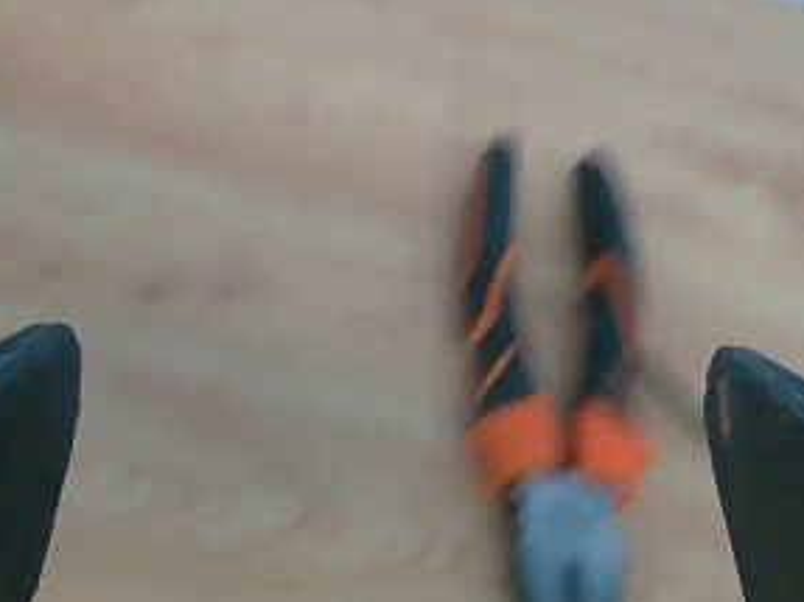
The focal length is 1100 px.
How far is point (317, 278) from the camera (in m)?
0.366
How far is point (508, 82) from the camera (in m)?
0.446
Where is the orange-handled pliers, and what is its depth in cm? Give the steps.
Pixel: (564, 474)
Endpoints: (472, 436), (634, 424)
Size in the image = sqrt((634 - 472)^2 + (436 - 424)^2) = 162 px
Real size ≈ 4.8 cm
Distance = focal length * real size / size in the image = 1100 * 4.8 / 162 = 32.6 cm
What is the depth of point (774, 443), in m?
0.122
